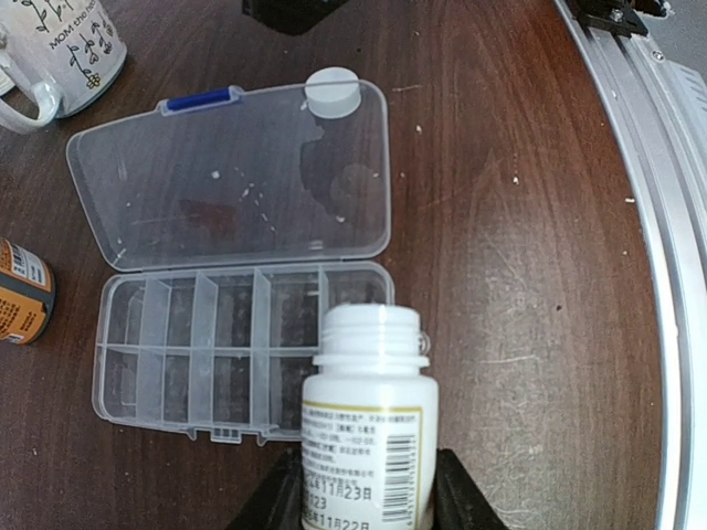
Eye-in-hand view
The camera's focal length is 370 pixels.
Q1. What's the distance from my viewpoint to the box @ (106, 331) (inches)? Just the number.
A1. 5.6

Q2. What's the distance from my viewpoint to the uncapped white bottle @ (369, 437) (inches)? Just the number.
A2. 2.8

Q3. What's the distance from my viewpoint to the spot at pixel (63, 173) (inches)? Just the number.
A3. 7.5

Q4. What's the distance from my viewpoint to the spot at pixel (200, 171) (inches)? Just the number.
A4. 5.0

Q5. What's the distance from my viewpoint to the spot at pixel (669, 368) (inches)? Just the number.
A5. 5.2

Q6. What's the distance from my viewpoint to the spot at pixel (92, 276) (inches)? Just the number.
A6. 6.4

